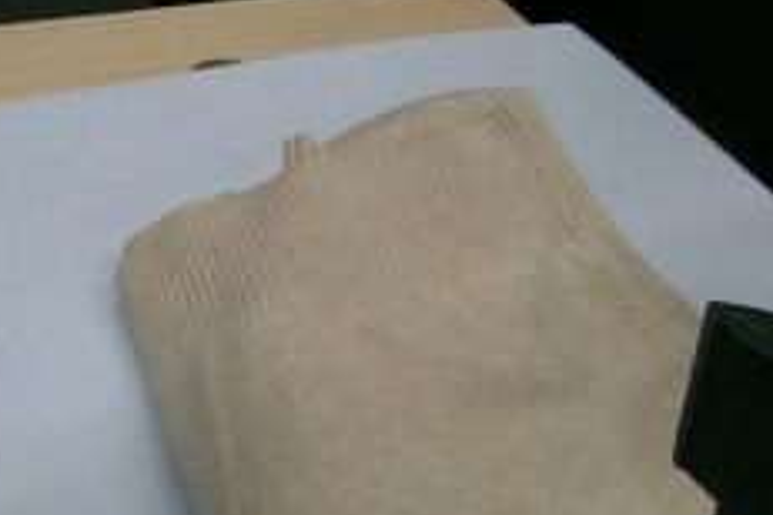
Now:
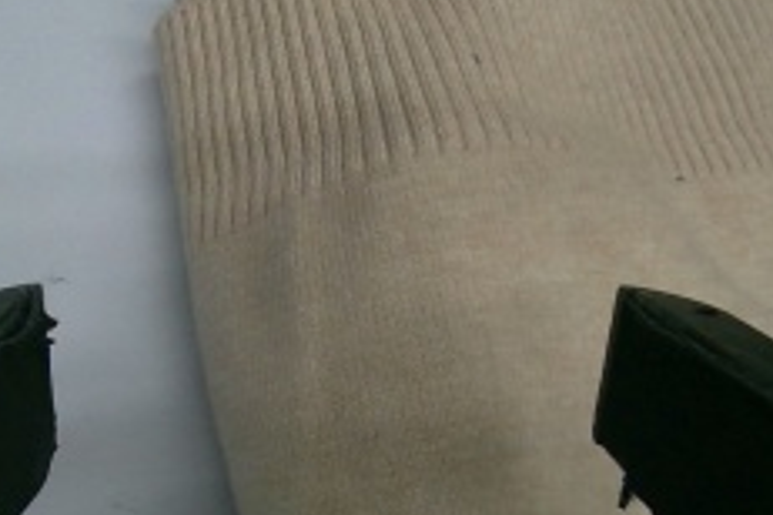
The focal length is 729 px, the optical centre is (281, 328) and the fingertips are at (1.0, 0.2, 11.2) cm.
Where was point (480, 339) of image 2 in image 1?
[308, 402]
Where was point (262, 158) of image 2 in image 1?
[185, 336]
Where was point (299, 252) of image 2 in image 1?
[209, 382]
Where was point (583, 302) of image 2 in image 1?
[371, 371]
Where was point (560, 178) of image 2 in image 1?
[346, 306]
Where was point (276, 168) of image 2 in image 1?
[193, 340]
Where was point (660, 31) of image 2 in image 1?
[411, 201]
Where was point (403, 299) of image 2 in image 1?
[264, 392]
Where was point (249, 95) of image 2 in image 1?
[172, 302]
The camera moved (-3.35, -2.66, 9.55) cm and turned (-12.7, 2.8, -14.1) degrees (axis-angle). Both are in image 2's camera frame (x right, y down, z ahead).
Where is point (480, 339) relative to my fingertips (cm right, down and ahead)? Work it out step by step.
Match in image 1: (308, 402)
Lens distortion: small
Corrected for the turn = (308, 402) rotated by (12.7, -2.8, 14.1) degrees = (274, 241)
Parallax in x = 274 − 480 = -206 px
Pixels from centre = 274 − 281 = -7 px
Depth = (focal length × move right − pixels from centre × move ahead) ÷ parallax = (729 × (-3.35) − (-7) × 9.55) ÷ (-206) = (-2442.15 − (-66.85)) ÷ (-206) = -2375.3 ÷ (-206) = 11.5 cm
Right of the camera = (x − centre x) × depth ÷ focal length = (480 − 281) × 11.5 ÷ 729 = 3.1 cm
Down from the camera = (y − centre y) × depth ÷ focal length = (339 − 328) × 11.5 ÷ 729 = 0.2 cm
Offset = (right, down, depth) − fingertips = (3.1, 0.2, 11.5) − (1.0, 0.2, 11.2) = (2.1, 0.0, 0.3) cm
Between the fingers? maybe
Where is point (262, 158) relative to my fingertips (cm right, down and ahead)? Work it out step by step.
Match in image 1: (185, 336)
Lens distortion: small
Corrected for the turn = (185, 336) rotated by (12.7, -2.8, 14.1) degrees = (167, 144)
Parallax in x = 167 − 262 = -95 px
Pixels from centre = 167 − 281 = -114 px
Depth = (focal length × move right − pixels from centre × move ahead) ÷ parallax = (729 × (-3.35) − (-114) × 9.55) ÷ (-95) = (-2442.15 − (-1088.7)) ÷ (-95) = -1353.45 ÷ (-95) = 14.2 cm
Right of the camera = (x − centre x) × depth ÷ focal length = (262 − 281) × 14.2 ÷ 729 = -0.4 cm
Down from the camera = (y − centre y) × depth ÷ focal length = (158 − 328) × 14.2 ÷ 729 = -3.3 cm
Offset = (right, down, depth) − fingertips = (-0.4, -3.3, 14.2) − (1.0, 0.2, 11.2) = (-1.4, -3.5, 3.0) cm
Between the fingers? no
